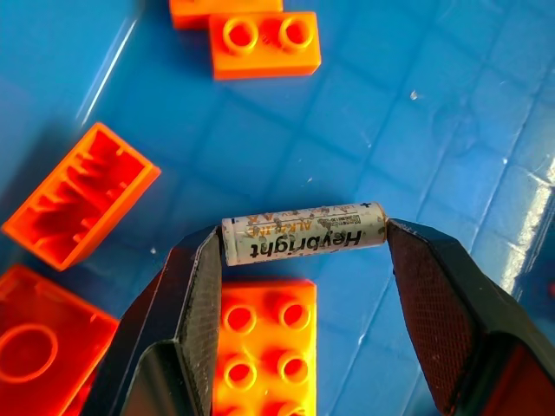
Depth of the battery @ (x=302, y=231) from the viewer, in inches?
4.0
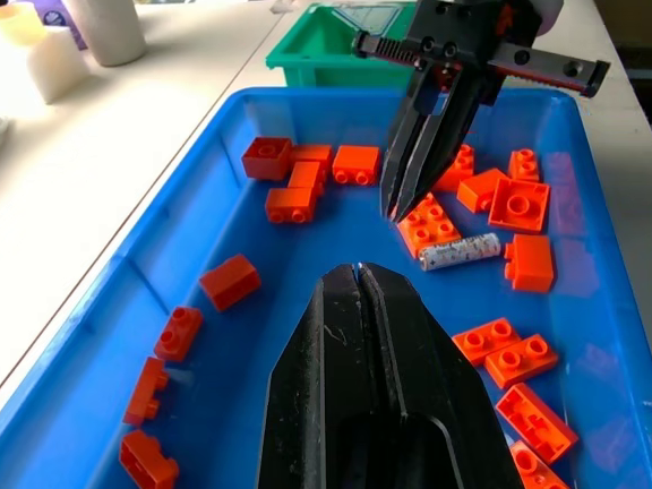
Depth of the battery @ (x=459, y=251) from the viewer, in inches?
9.8
